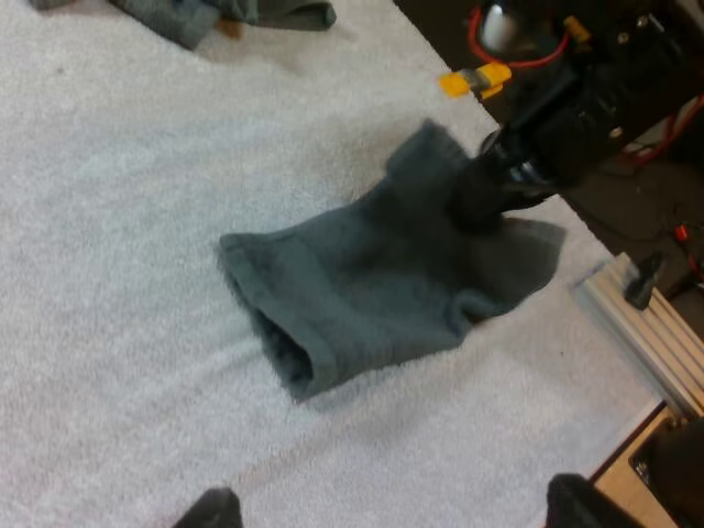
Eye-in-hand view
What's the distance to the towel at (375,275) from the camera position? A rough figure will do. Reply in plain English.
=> Roughly 50 cm from the viewpoint.
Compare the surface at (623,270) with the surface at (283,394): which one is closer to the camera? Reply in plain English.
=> The surface at (283,394) is closer.
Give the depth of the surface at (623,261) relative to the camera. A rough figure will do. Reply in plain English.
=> The camera is 64 cm from the surface at (623,261).
